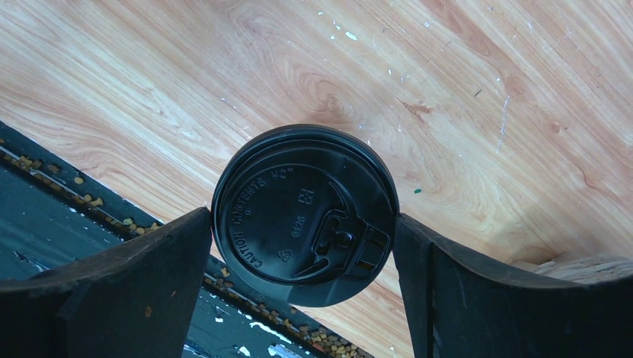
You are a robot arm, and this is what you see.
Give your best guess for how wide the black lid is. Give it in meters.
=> 0.080
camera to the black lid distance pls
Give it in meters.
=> 0.136
